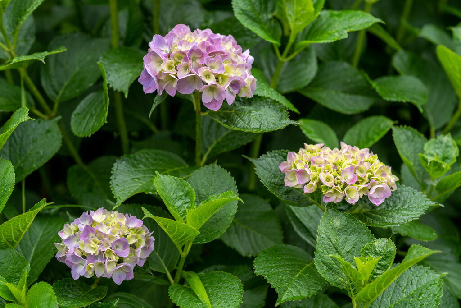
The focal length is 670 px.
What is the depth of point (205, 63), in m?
0.79
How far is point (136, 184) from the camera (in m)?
0.86
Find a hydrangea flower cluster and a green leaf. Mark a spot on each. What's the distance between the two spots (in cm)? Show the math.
Hydrangea flower cluster: at (198, 66), depth ≈ 79.2 cm
Green leaf: at (252, 115), depth ≈ 83.6 cm
Difference in the image plane ≈ 8.6 cm
Depth difference = 83.6 - 79.2 = 4.4 cm
Distance = √(difference in the image plane² + depth difference²) = √(8.6² + 4.4²) = 9.7 cm
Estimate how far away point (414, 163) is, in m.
0.95
